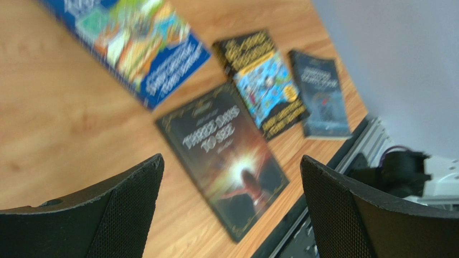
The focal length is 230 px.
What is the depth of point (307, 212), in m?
0.456
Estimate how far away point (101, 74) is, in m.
0.293
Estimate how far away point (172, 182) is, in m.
0.309
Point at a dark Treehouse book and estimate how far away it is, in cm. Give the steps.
Pixel: (325, 124)
Opposite edges: (312, 56), (329, 139)
Span in pixels = √((329 - 312)² + (139 - 56)²) = 85 px
Physical span ≈ 20.8 cm
Distance from the camera = focal length × physical span / span in pixels = 230 × 20.8 / 85 = 56.3 cm
